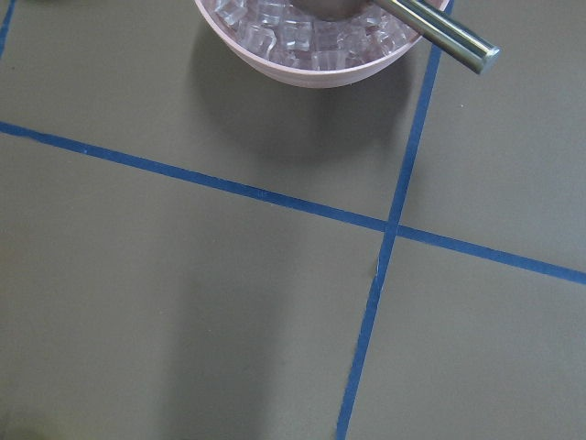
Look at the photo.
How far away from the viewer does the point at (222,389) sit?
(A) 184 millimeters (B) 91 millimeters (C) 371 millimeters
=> C
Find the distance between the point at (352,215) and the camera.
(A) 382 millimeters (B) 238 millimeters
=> A
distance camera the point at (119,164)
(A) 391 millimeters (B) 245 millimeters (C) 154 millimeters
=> A
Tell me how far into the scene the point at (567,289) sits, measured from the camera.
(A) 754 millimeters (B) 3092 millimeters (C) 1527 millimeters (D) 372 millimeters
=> D
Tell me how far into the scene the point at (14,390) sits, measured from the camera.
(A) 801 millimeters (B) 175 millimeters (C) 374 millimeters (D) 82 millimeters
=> C
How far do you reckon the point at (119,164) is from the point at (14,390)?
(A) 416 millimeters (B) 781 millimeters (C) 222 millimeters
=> C
